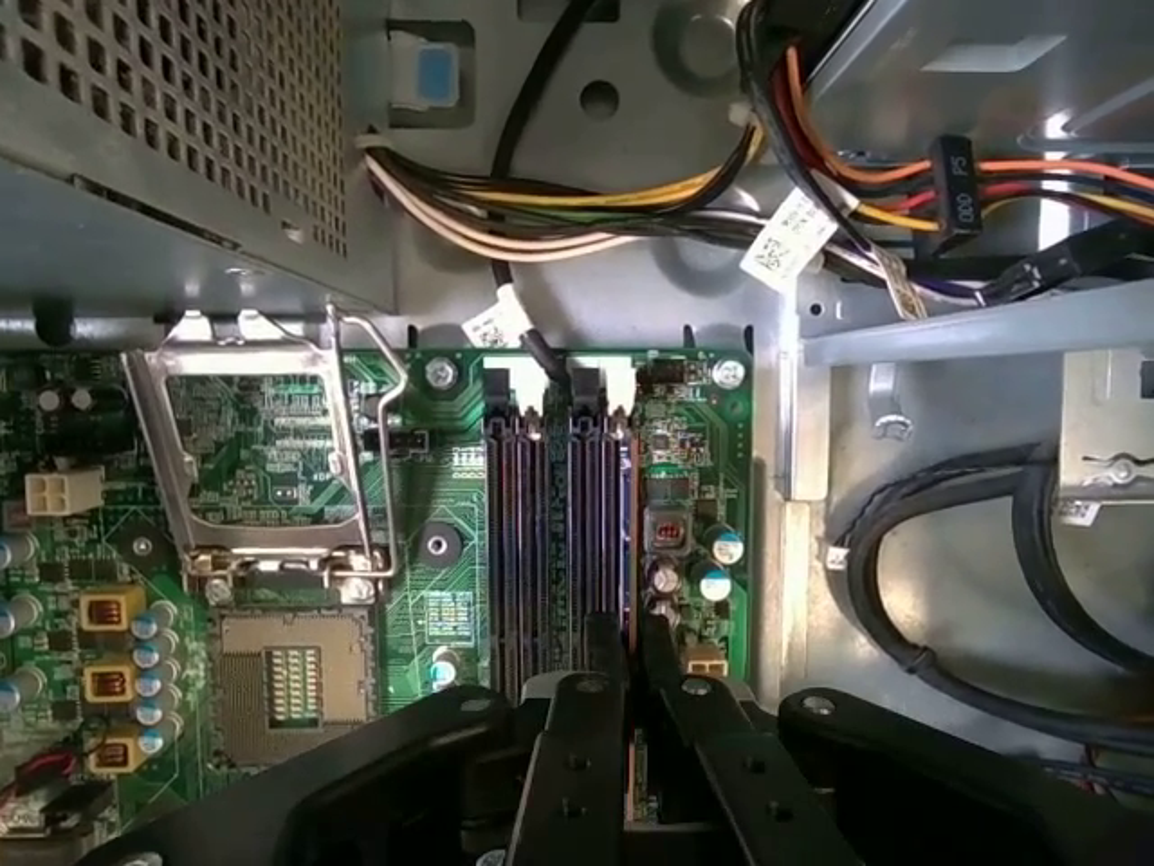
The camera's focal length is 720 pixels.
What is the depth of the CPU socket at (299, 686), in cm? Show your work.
Physical span ≈ 4.0 cm
Edge pixels: (217, 688), (374, 686)
Span in the image = √((374 − 217)² + (688 − 686)²) = 157 px
Depth = focal length × physical span / span in the image = 720 × 4.0 / 157 = 18.3 cm
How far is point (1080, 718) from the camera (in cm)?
18.7
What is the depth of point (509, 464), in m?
0.17
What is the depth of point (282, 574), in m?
0.18
